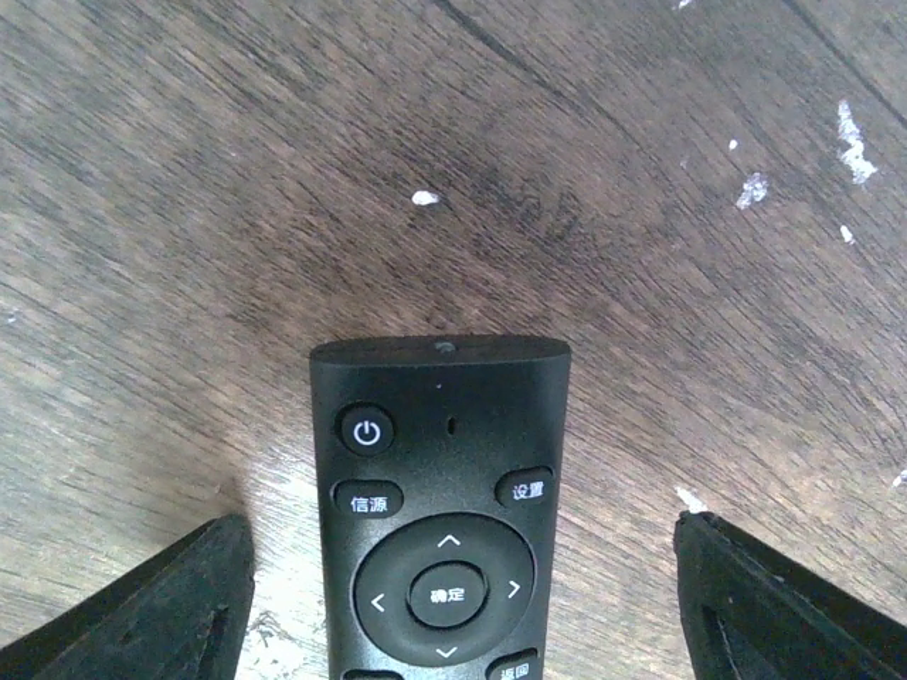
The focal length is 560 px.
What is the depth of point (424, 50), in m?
0.079
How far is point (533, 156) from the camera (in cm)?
8.6
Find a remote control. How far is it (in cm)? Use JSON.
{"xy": [440, 431], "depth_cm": 7.7}
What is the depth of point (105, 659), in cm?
6.0
